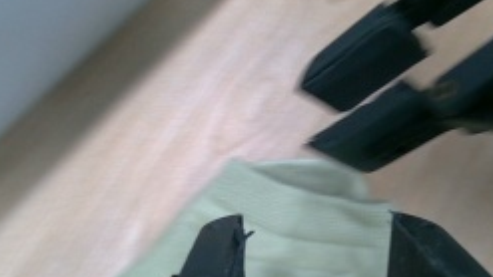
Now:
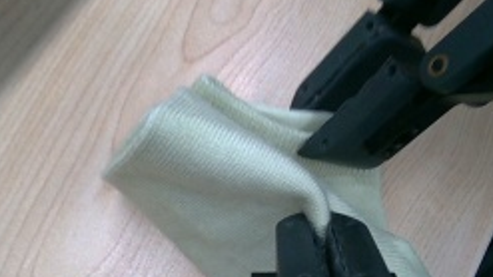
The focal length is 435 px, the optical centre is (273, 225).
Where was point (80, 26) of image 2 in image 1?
[127, 115]
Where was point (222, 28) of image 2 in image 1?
[251, 125]
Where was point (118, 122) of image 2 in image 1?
[153, 203]
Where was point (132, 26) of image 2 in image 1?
[172, 118]
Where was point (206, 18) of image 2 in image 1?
[237, 115]
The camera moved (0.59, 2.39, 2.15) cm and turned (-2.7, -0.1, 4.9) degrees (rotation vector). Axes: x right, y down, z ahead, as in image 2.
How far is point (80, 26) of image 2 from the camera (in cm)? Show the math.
Same point in image 1: (127, 115)
Lens distortion: small
Without the rotation = (127, 115) rotated by (2.7, 0.1, -4.9) degrees = (116, 106)
Disparity in y = 106 - 26 = 80 px
Pixels from centre = 106 - 225 = -119 px
Depth = (focal length · move down - pixels from centre · move ahead) / disparity = (435 · 2.39 - (-119) · 2.15) / 80 = (1039.65 - (-255.85)) / 80 = 1295.5 / 80 = 16.2 cm
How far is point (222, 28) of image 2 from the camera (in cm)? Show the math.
Same point in image 1: (251, 125)
Lens distortion: small
Without the rotation = (251, 125) rotated by (2.7, 0.1, -4.9) degrees = (242, 105)
Disparity in y = 105 - 28 = 77 px
Pixels from centre = 105 - 225 = -120 px
Depth = (focal length · move down - pixels from centre · move ahead) / disparity = (435 · 2.39 - (-120) · 2.15) / 77 = (1039.65 - (-258)) / 77 = 1297.65 / 77 = 16.9 cm
